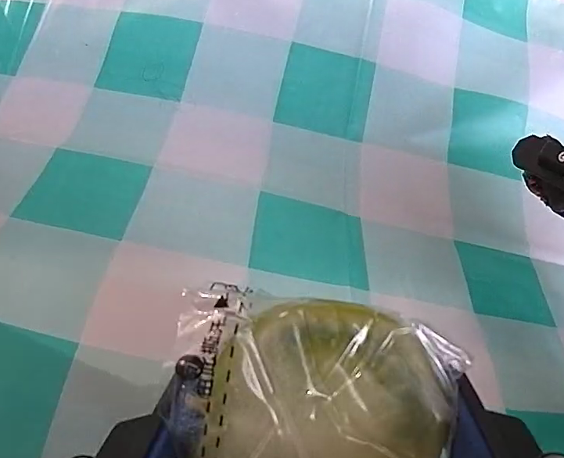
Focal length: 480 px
What's the depth to point (x=236, y=390)? I need it in mm. Answer: 95 millimeters
Please tell me the depth of point (x=34, y=192) as seen from the camera. I need it in mm. Answer: 212 millimeters
Distance of point (x=479, y=438) from the lens? I need it in mm. Answer: 83 millimeters
Guess how far point (x=475, y=371) is from the lens. I need it in mm. Answer: 191 millimeters
Point (x=393, y=286) nearer to the lens than point (x=16, y=398)? (yes/no) Answer: no
Tell me the distance from the camera to point (x=357, y=414). I need it in mm. Answer: 95 millimeters
Tell me how far it is between point (x=16, y=398) and point (x=34, y=192). I need it in mm. Answer: 111 millimeters
